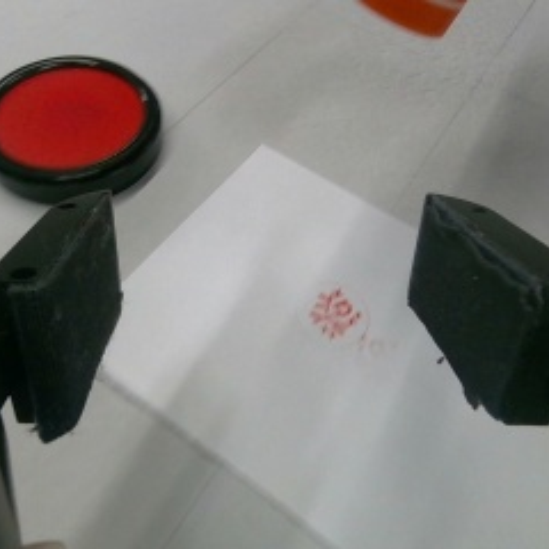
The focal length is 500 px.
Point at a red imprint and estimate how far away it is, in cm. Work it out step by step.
Pixel: (335, 314)
Edges: (319, 295), (346, 329)
Size in the image = sqrt((346 - 319)^2 + (329 - 295)^2) = 43 px
Actual size ≈ 1.4 cm
Depth = focal length * actual size / size in the image = 500 * 1.4 / 43 = 16.3 cm
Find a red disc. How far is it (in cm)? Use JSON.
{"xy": [69, 117], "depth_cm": 18.5}
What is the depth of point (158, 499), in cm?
13.0
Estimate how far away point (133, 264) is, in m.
0.168
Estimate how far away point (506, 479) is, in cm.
13.7
